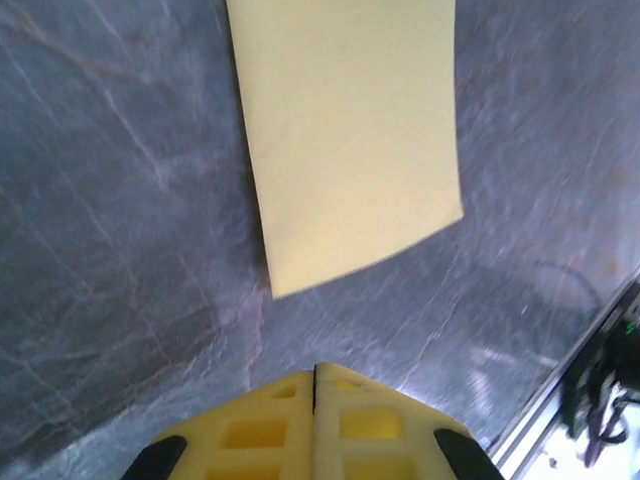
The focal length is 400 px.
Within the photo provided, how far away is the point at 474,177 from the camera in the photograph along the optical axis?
17.7 cm

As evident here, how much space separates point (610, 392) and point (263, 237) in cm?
39.0

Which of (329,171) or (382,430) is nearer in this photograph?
(382,430)

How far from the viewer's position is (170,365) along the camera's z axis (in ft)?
0.322

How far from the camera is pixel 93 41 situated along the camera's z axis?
0.077 meters

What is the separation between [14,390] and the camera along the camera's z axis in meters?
0.078

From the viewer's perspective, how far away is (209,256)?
100 mm

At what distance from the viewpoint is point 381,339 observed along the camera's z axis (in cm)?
15.3

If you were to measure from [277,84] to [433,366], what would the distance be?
0.141 meters

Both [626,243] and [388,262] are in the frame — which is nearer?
[388,262]

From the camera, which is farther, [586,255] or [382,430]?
[586,255]

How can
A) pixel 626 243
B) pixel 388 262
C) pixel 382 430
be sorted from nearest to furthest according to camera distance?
pixel 382 430 < pixel 388 262 < pixel 626 243

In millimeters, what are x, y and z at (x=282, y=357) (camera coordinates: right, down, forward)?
(-12, 36, 122)

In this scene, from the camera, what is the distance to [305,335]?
0.127 meters

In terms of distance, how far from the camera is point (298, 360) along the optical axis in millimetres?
126

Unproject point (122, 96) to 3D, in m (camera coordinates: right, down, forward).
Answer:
(-0.041, -0.030, 0.082)

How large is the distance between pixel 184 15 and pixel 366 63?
0.058m

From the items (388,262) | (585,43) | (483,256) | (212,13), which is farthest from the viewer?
(585,43)

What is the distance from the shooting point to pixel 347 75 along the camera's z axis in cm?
12.0

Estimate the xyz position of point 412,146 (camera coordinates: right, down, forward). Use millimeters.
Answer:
(34, -34, 146)

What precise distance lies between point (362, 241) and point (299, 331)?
0.037 meters

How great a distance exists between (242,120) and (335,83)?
3.4cm

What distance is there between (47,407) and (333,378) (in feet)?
0.198
